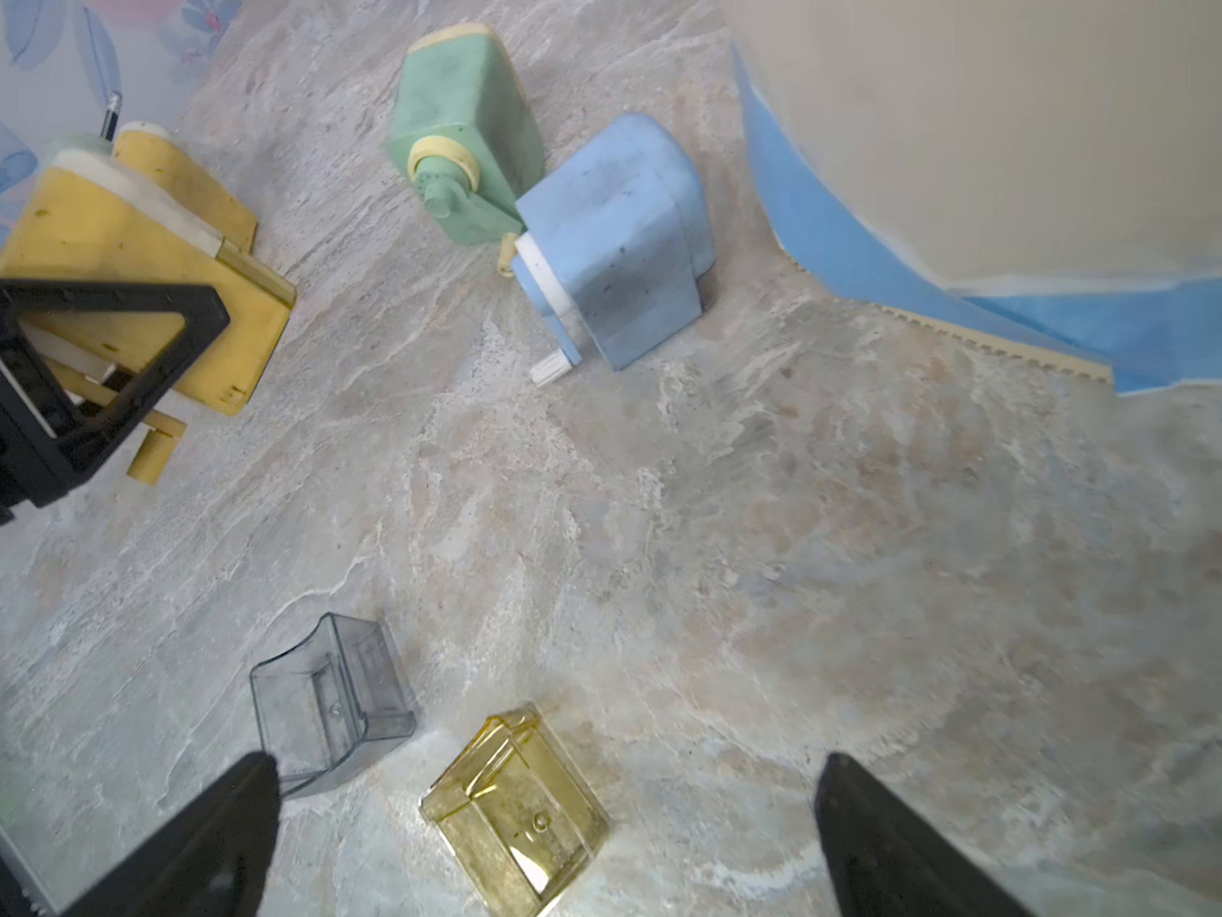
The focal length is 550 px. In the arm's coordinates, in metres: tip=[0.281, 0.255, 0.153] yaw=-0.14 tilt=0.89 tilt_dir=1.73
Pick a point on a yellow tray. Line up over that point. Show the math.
Yellow tray: at (514, 819)
Going straight down, the gripper lands at: (681, 737)
Offset right in the picture ≈ -0.072 m
Offset up in the picture ≈ -0.031 m
Picture right, in the arm's axes = (cos(yaw), sin(yaw)) = (cos(-0.14), sin(-0.14)) = (0.990, -0.140)
Picture up, in the arm's axes = (-sin(yaw), cos(yaw)) = (0.140, 0.990)
Move = offset right × picture right + offset up × picture up = -0.072 × (0.990, -0.140) + (-0.031) × (0.140, 0.990) = (-0.076, -0.021) m
Target = tip + move = (0.281, 0.255) + (-0.076, -0.021) = (0.205, 0.234) m
Length of the move = √((-0.076)² + (-0.021)²) = 0.079 m
Lined up before moving (within 0.02 m)? 0.079 ≥ 0.02, so no
